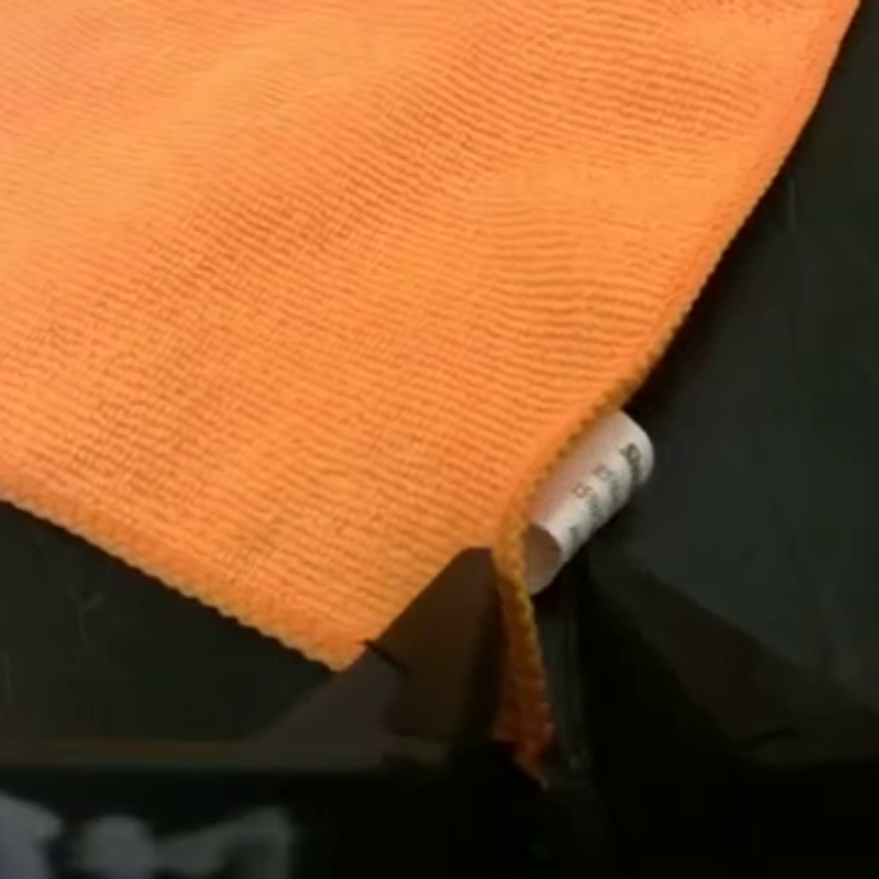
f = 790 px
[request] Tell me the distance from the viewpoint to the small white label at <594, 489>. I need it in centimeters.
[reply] 10.6 cm
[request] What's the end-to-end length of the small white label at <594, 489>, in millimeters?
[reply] 23 mm
